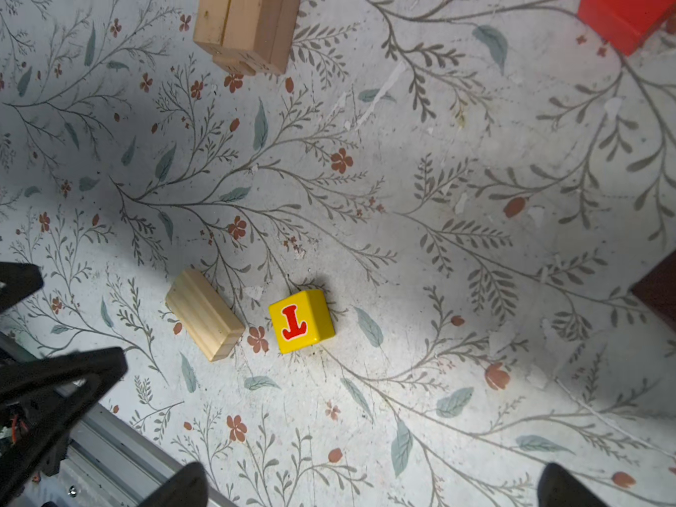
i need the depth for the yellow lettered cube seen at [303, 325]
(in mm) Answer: The camera is 191 mm from the yellow lettered cube seen at [303, 325].
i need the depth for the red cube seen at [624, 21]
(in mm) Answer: The camera is 135 mm from the red cube seen at [624, 21].
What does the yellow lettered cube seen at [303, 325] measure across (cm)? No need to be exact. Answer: Best guess: 3 cm.
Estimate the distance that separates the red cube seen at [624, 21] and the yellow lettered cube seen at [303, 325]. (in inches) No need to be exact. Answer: Looks like 8 in.
